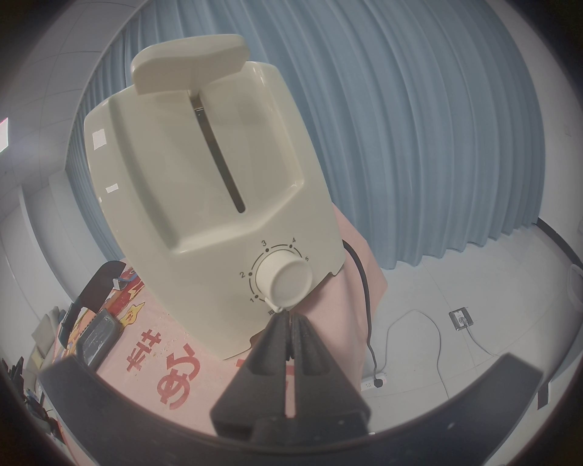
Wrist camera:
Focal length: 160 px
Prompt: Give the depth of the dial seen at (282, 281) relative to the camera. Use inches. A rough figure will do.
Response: About 3 inches.

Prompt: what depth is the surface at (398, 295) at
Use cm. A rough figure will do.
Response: About 80 centimeters.

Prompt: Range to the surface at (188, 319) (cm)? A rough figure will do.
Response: About 6 centimeters.

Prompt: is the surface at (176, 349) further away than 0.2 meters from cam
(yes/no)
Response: No.

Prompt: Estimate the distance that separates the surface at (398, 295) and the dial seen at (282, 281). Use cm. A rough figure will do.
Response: About 103 centimeters.

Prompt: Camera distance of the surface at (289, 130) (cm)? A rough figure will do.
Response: About 8 centimeters.

